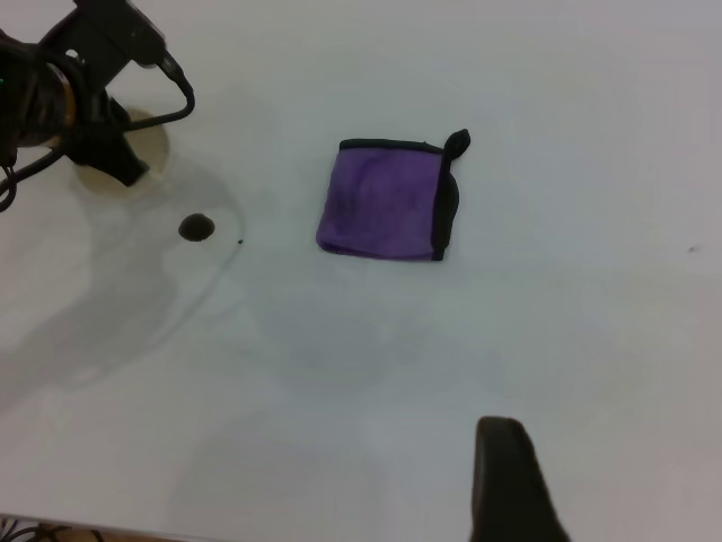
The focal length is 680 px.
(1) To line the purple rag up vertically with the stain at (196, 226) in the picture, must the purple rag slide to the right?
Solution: no
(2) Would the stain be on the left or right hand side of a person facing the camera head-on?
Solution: right
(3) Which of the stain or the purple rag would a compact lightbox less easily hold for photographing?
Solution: the purple rag
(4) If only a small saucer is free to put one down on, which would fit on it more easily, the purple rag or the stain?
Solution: the stain
